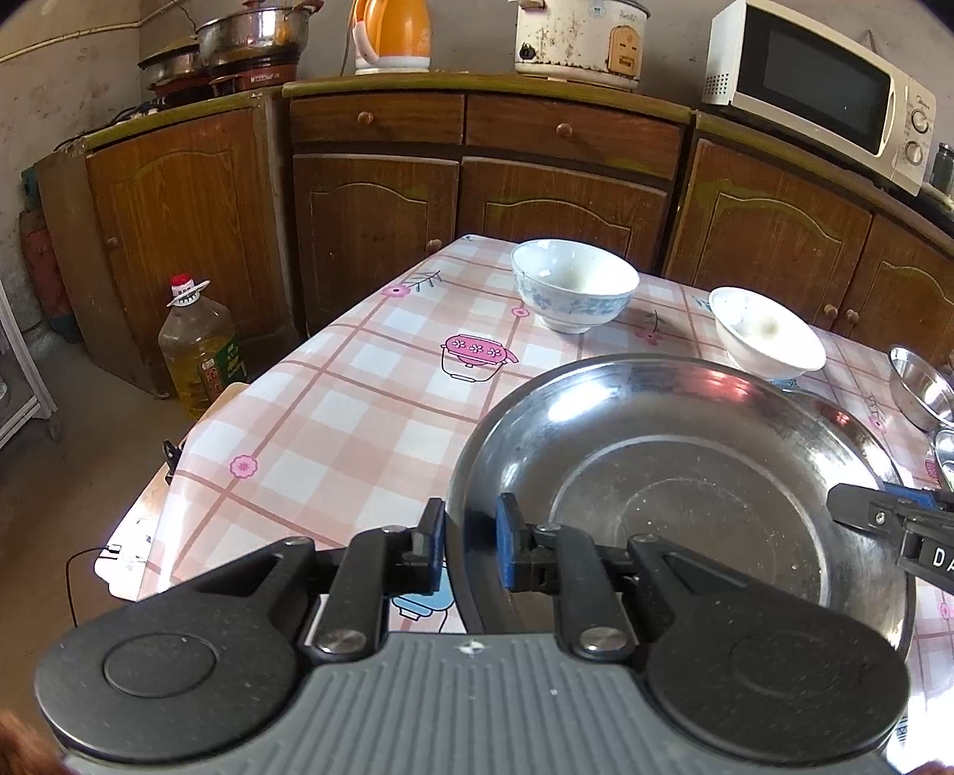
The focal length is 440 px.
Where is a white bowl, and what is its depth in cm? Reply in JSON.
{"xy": [571, 294], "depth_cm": 36.9}
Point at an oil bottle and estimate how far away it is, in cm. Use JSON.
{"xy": [197, 337], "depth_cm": 74.9}
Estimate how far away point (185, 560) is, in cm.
20.7
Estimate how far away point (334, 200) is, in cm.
80.3
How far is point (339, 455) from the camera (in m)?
0.290
